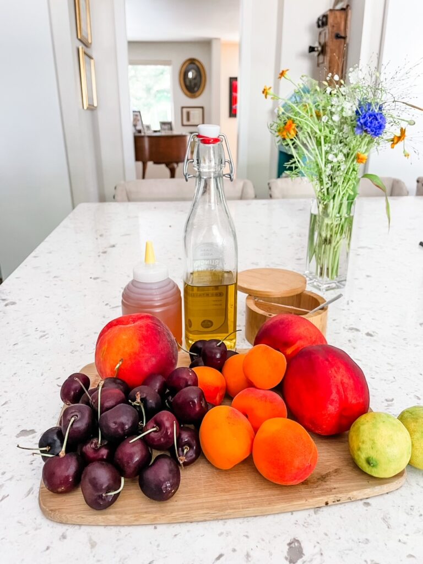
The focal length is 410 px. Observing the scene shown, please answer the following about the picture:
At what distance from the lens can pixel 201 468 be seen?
1.35ft

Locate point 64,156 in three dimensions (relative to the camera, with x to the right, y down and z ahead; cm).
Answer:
(-102, -87, 288)

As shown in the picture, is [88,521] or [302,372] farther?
[302,372]

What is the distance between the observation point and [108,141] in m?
3.65

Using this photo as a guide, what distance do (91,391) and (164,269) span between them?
9.1 inches

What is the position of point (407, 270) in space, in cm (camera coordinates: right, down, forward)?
(51, -3, 108)

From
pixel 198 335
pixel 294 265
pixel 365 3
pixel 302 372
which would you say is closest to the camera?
pixel 302 372

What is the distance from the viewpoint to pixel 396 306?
870 mm

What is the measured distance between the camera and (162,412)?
40 cm

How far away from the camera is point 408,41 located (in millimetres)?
3043

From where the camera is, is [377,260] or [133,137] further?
[133,137]

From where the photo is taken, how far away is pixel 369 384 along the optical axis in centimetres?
60

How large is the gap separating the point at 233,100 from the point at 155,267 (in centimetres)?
864

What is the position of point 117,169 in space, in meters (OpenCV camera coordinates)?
(-0.85, -1.01, 3.73)

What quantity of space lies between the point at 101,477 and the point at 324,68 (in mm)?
3463

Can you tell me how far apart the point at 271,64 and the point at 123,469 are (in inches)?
151

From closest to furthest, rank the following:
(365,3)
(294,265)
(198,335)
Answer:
(198,335)
(294,265)
(365,3)

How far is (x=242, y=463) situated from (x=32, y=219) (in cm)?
301

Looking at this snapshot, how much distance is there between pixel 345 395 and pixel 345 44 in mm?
3366

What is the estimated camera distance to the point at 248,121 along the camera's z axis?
12.1 feet

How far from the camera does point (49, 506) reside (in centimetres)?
37

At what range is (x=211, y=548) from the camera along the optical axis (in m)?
0.36

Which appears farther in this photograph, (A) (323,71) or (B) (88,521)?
(A) (323,71)
